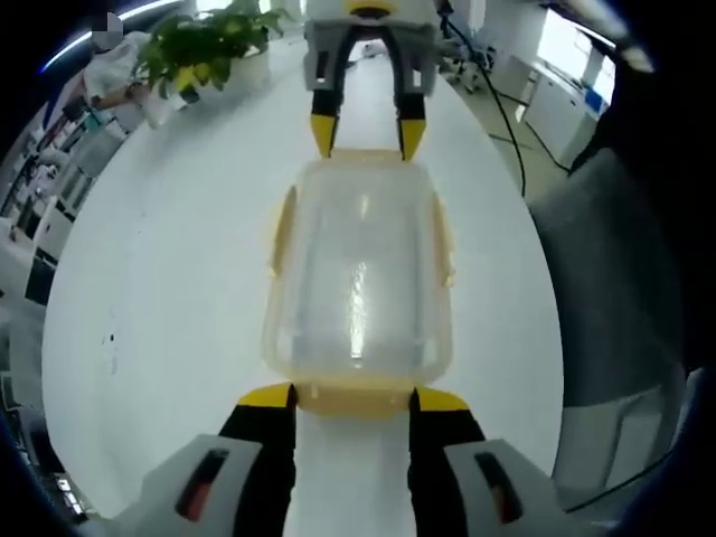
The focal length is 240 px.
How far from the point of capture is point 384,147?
301mm

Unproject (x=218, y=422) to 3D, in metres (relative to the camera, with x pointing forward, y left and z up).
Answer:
(0.169, 0.132, -0.141)

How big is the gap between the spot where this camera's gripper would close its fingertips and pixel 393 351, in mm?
56

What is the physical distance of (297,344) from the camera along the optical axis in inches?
6.74

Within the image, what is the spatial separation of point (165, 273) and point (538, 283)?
461mm

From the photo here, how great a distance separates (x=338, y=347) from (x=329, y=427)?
0.076 m

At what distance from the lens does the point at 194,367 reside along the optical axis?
0.190 meters

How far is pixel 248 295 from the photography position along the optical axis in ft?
0.718

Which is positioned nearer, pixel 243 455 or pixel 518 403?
pixel 243 455

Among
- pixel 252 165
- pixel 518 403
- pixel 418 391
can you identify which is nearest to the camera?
pixel 418 391

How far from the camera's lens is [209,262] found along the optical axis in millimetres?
235

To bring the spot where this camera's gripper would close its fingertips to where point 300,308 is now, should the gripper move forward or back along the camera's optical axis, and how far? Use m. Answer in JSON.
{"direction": "forward", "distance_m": 0.057}

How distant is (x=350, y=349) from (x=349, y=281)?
0.054 meters

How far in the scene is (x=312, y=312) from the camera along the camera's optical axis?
0.180 meters

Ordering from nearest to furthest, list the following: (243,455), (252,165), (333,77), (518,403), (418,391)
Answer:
(243,455), (418,391), (333,77), (518,403), (252,165)

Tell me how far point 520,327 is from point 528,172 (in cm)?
204.0

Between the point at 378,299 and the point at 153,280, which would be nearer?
the point at 378,299

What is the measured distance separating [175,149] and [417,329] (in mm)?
583

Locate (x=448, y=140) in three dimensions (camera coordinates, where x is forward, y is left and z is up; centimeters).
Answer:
(31.2, -14.9, 21.9)

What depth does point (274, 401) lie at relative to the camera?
0.088 meters

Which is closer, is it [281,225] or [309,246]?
[281,225]

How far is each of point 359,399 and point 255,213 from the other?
239mm

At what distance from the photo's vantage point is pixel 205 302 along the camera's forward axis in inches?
8.54

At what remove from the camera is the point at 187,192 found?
0.286m

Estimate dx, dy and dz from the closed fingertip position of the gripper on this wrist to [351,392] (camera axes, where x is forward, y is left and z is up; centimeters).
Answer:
(-2.0, -0.1, -0.5)

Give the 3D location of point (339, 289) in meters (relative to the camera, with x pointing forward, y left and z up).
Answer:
(0.186, 0.012, -0.010)

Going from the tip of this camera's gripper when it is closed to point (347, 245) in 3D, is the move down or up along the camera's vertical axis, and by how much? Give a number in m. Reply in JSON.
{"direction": "up", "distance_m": 0.077}
